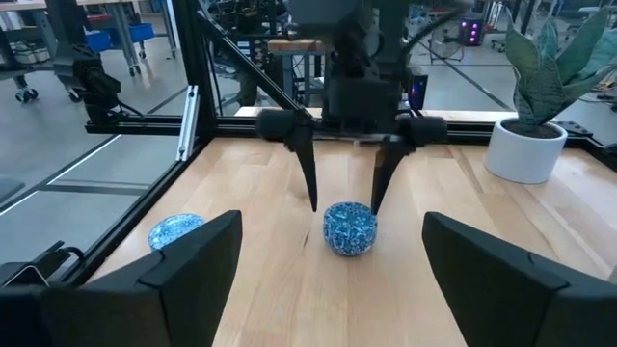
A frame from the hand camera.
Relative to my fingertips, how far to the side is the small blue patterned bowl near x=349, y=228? 35mm to the right
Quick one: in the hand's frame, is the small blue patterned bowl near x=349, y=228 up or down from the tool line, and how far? 123mm down
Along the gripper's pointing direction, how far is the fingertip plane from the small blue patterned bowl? 203mm
